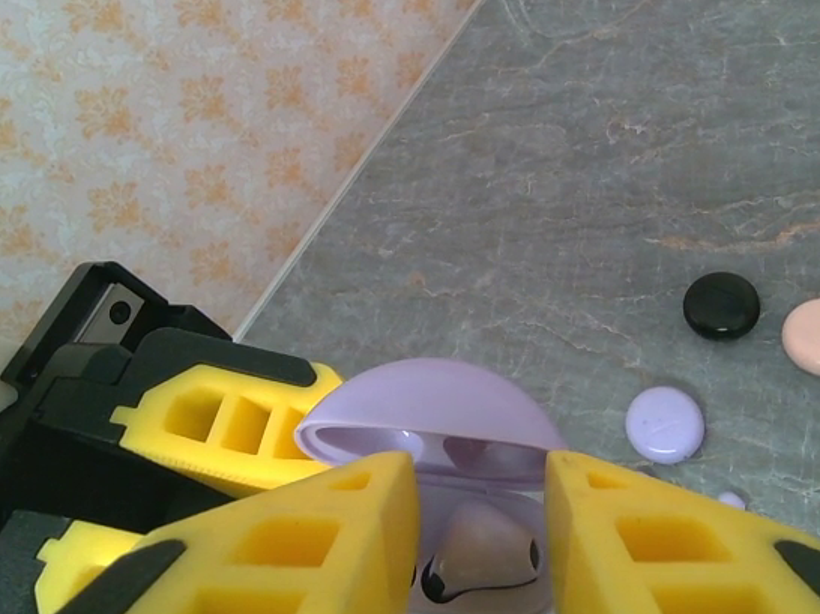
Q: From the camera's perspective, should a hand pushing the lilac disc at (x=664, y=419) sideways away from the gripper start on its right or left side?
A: Left
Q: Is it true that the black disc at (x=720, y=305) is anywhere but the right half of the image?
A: No
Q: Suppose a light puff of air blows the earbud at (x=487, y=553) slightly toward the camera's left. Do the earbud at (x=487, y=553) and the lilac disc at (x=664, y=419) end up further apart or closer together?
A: Further apart
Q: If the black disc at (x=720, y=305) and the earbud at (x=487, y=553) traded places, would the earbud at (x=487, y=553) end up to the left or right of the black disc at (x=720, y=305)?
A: Right
